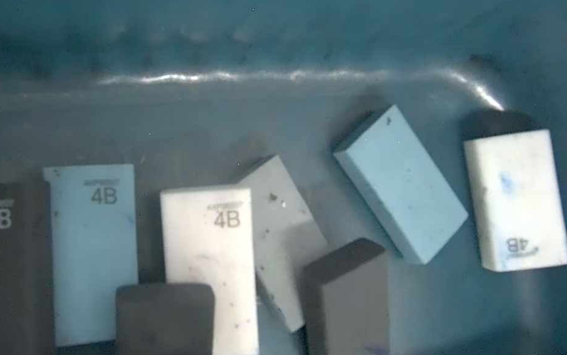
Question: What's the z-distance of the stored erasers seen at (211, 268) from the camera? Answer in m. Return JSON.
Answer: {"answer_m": 0.111}

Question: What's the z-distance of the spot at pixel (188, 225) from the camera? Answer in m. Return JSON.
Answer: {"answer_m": 0.108}

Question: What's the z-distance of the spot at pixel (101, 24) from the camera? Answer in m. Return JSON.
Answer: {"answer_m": 0.090}

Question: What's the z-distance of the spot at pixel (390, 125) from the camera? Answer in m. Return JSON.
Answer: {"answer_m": 0.147}

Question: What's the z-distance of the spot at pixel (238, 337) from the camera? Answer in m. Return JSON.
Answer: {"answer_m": 0.116}

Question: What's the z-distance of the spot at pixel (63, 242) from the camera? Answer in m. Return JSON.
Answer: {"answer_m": 0.098}

